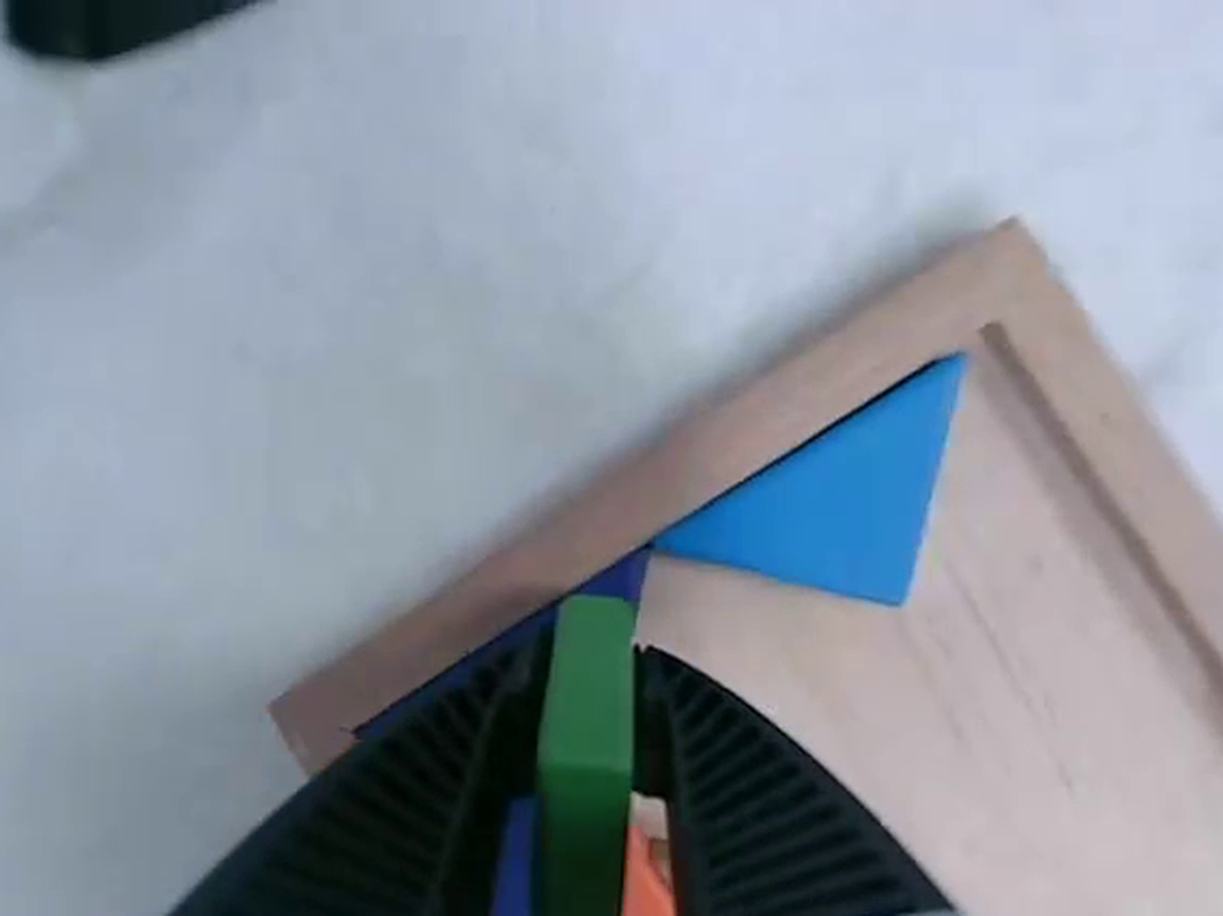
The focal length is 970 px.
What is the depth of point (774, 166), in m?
0.144
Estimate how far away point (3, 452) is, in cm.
15.9
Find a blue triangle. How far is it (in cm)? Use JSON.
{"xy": [830, 506], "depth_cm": 14.0}
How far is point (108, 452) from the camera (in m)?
0.157
